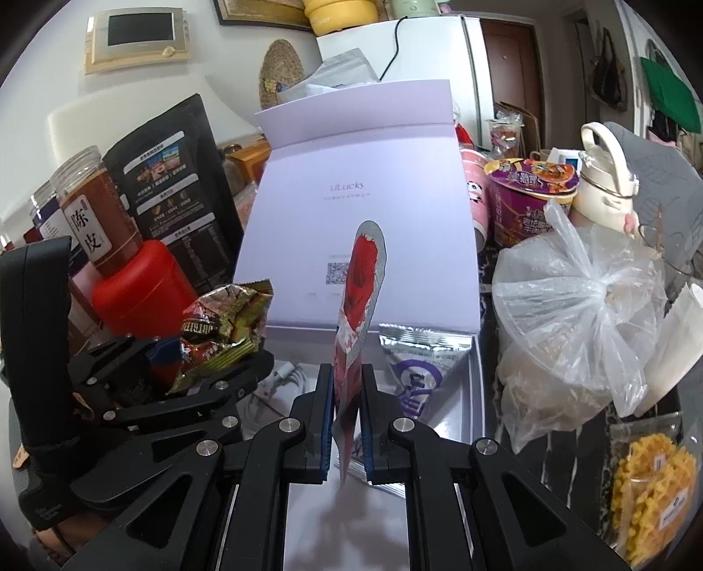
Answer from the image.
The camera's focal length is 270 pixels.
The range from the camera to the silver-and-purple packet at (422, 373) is 162mm.
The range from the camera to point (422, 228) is 208mm.
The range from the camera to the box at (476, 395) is 156mm.
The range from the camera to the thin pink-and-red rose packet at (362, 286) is 86mm.
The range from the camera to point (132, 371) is 127mm.
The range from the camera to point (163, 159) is 215mm.
